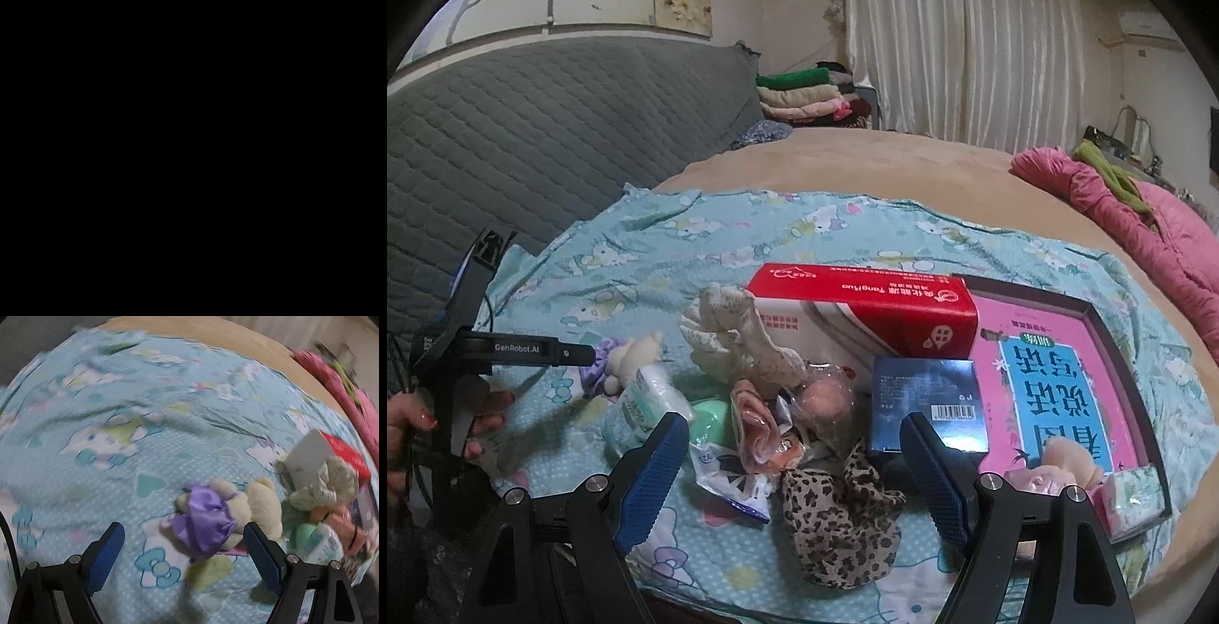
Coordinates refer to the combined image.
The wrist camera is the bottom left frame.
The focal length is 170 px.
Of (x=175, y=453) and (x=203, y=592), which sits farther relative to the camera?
(x=175, y=453)

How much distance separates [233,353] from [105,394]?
17.39 inches

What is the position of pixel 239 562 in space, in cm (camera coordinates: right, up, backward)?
(5.0, -9.0, -14.1)

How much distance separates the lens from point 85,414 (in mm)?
175

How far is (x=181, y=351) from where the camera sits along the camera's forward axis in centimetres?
36.0

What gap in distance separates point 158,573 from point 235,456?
162mm

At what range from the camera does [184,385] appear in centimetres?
26.0

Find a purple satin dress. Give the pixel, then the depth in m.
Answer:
(211,519), 0.128 m

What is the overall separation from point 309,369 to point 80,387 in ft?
4.247

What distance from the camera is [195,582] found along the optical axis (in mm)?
124

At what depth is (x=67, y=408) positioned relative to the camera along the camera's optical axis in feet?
0.560

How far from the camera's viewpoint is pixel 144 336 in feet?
1.134

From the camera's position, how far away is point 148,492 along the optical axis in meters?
0.148

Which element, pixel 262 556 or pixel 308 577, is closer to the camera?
pixel 308 577

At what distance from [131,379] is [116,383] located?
0.031 m

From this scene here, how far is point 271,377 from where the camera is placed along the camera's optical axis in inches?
16.80

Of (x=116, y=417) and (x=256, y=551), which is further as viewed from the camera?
(x=116, y=417)

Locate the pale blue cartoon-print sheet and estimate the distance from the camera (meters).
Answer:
(105, 450), 0.167 meters

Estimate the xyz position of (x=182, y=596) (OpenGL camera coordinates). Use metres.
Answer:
(-0.005, -0.106, -0.113)
